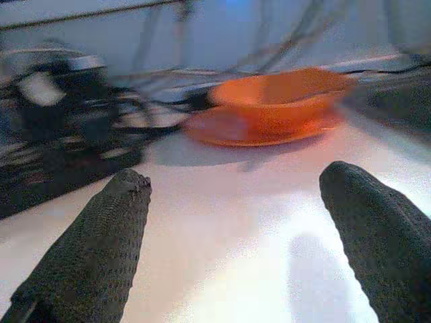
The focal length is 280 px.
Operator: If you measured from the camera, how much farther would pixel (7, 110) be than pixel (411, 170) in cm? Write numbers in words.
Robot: Eighteen centimetres.
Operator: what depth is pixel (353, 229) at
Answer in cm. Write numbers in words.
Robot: Eight centimetres.
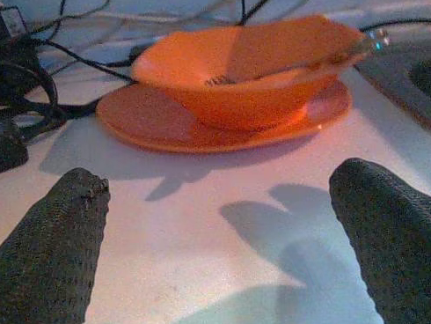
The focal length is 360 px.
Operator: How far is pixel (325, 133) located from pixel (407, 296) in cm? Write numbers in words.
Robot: Twenty-two centimetres.
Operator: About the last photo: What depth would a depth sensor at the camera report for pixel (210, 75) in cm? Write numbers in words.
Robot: Thirty-five centimetres.
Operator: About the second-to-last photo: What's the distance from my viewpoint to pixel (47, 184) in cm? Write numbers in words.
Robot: Twenty-nine centimetres.
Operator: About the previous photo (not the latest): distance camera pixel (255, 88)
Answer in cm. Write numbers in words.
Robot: Forty-three centimetres.
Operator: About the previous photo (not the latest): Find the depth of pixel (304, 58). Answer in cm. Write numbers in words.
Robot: Fifty-six centimetres.
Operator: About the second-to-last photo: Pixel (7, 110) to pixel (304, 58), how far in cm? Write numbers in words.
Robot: Fifty-six centimetres.
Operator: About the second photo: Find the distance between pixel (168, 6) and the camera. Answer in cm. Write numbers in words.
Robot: Forty-seven centimetres.
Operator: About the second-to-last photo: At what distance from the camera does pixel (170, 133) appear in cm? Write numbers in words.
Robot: Forty-two centimetres.
